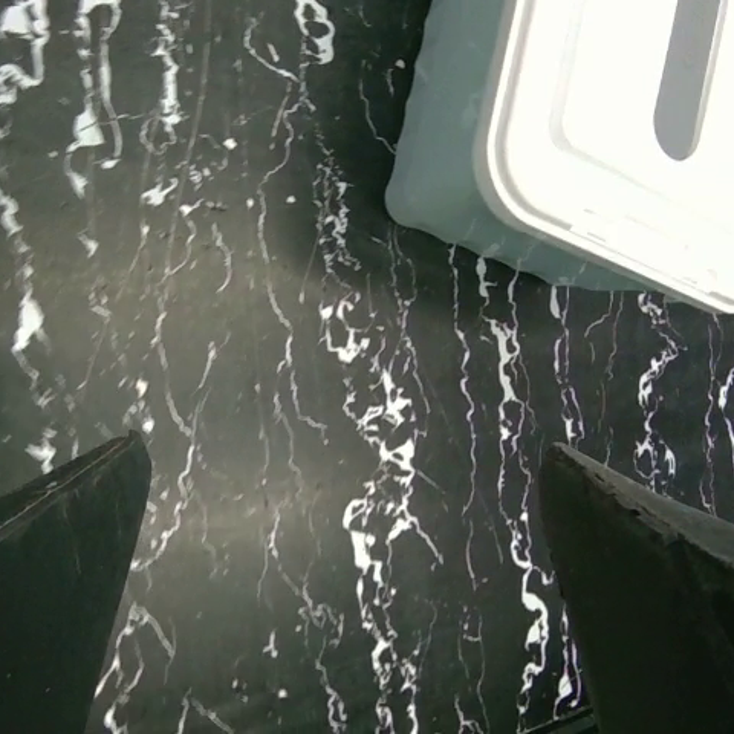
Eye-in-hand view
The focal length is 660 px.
> hmm, the white lid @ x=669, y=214... left of my hand or right?
right
> Compute the distance along the gripper's forward axis from the finger tips to the white lid. Give it in centimetres.
about 20.1 cm
